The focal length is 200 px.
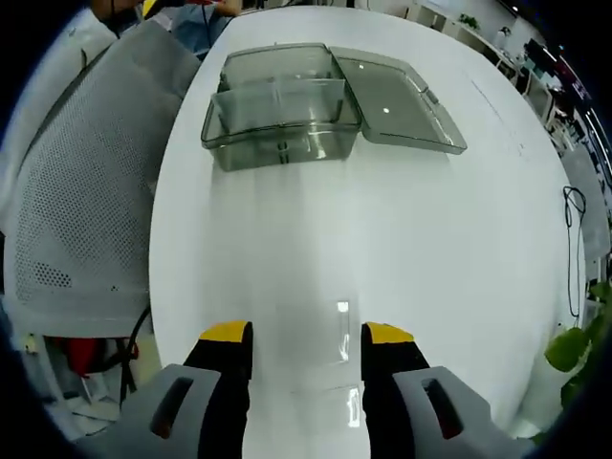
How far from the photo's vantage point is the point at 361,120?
12.2 cm

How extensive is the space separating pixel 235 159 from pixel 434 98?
22.2cm

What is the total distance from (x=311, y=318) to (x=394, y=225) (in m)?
0.095

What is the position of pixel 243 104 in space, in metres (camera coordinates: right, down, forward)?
(-0.054, -0.110, 0.141)

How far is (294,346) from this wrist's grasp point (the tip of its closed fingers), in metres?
0.021

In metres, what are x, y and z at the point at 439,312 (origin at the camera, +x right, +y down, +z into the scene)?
(0.108, 0.064, 0.130)

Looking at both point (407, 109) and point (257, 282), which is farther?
point (407, 109)

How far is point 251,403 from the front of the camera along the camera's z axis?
0.112m

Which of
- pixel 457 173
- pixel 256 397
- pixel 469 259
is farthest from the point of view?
pixel 457 173

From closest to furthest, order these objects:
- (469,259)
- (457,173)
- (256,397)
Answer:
(256,397) < (469,259) < (457,173)

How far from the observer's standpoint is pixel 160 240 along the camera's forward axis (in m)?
0.145

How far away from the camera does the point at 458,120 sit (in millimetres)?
189

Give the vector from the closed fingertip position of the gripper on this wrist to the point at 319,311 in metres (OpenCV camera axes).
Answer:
(0.005, -0.008, 0.007)

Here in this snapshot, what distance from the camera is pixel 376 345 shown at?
0.246 feet

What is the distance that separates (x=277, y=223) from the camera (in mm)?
149

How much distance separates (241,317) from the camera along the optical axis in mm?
131

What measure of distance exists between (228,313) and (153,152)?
0.214m

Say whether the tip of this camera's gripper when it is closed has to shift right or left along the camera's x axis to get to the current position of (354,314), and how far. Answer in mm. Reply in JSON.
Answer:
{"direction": "right", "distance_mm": 29}

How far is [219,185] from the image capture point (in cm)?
15.7

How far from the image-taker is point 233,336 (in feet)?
0.278

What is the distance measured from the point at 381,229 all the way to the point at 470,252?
0.099 m

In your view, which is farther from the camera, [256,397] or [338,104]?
[338,104]

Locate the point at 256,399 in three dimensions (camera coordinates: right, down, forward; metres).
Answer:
(-0.038, 0.127, 0.114)

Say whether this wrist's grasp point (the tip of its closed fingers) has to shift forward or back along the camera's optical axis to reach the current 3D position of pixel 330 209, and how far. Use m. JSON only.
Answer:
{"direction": "forward", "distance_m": 0.026}

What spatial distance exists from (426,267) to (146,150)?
12.61 inches

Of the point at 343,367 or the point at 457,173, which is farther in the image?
the point at 457,173

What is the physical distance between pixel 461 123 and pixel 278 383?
1.179 feet
